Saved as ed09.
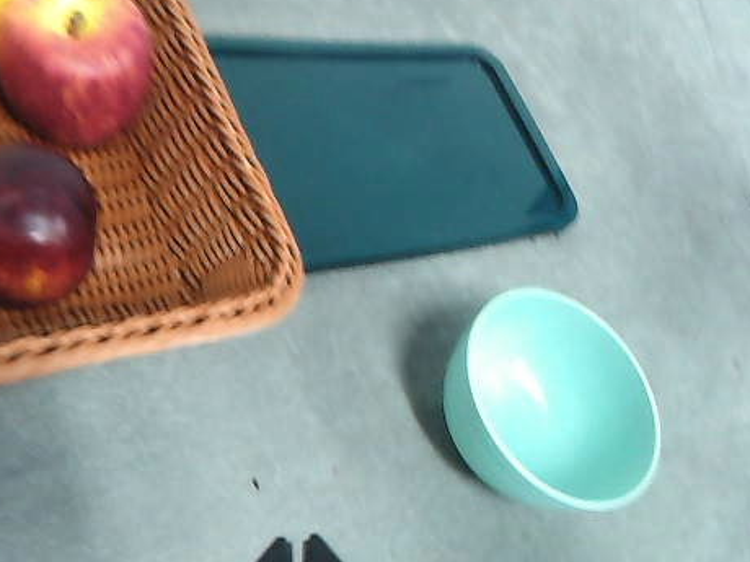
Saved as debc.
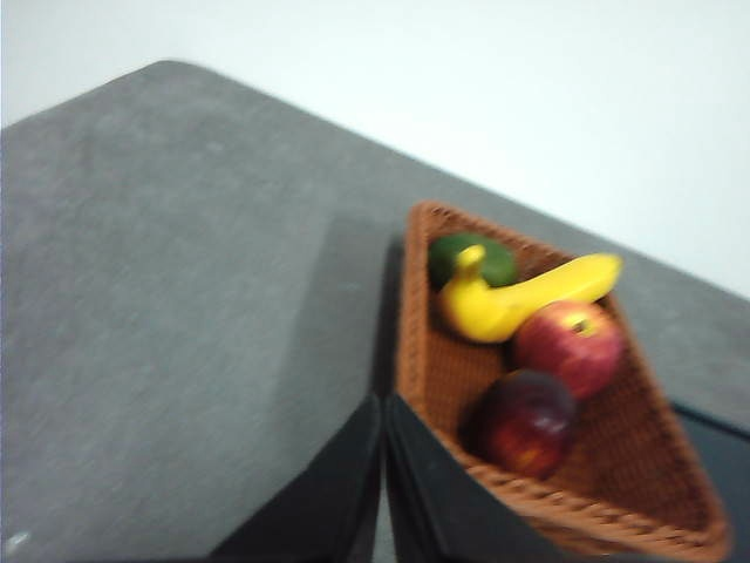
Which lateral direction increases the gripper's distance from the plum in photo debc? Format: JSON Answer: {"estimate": "left"}
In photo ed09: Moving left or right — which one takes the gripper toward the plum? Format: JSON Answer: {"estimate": "left"}
